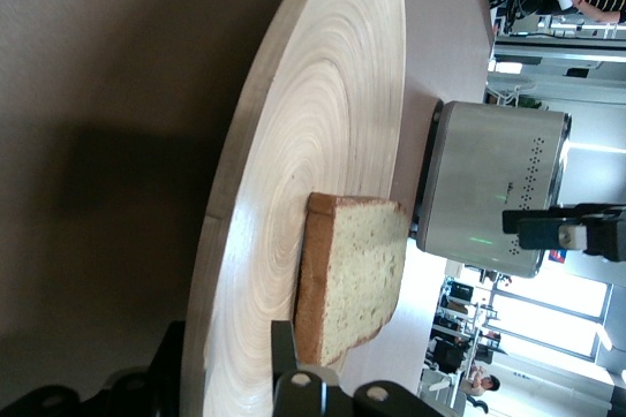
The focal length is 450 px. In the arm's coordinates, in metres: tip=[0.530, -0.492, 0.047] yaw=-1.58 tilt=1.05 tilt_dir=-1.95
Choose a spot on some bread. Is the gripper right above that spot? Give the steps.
Bread: at (353, 254)
Going straight down, the gripper lands at: (131, 300)
Error right in the image ~ 0.155 m
Error up in the image ~ -0.051 m (measured in the arm's xy plane; from this camera angle, the point appears above the landing spot)
Image right, in the arm's axes = (cos(yaw), sin(yaw)) = (cos(-1.58), sin(-1.58)) = (-0.009, -1.000)
Image up, in the arm's axes = (-sin(yaw), cos(yaw)) = (1.000, -0.009)
Move = error right * image right + error up * image up = 0.155 * (-0.009, -1.000) + (-0.051) * (1.000, -0.009) = (-0.052, -0.155) m
Target = tip + move = (0.530, -0.492) + (-0.052, -0.155) = (0.478, -0.647) m
Distance to move = sqrt((-0.052)**2 + (-0.155)**2) = 0.163 m
Lined up (within 0.02 m)? 0.163 >= 0.02, so no
